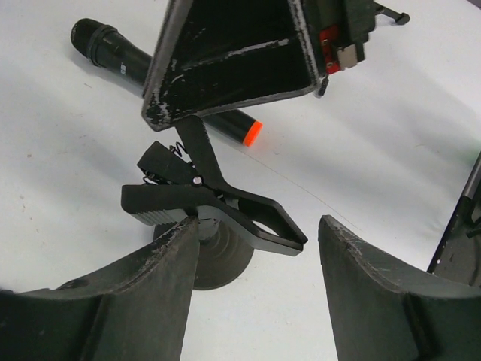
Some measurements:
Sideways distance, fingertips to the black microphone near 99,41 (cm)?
left by 18.1
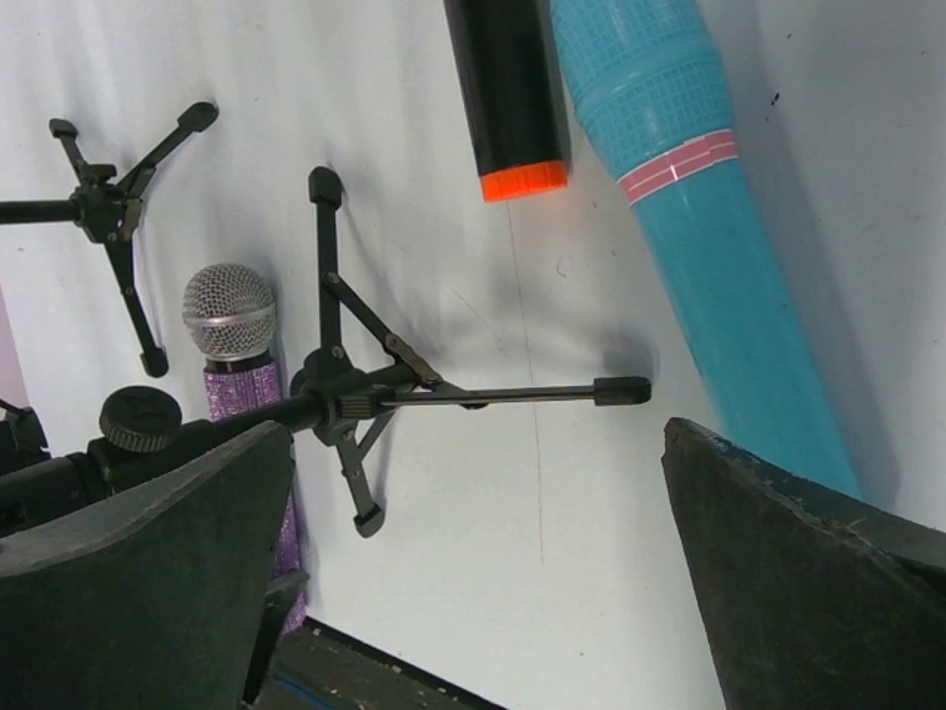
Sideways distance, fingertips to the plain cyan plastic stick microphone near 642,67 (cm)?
right by 4.7
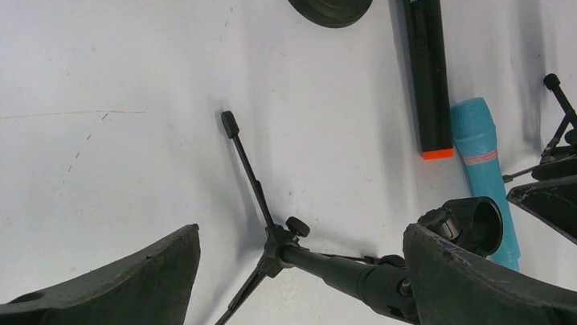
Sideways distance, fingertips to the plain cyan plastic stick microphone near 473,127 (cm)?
right by 18.9
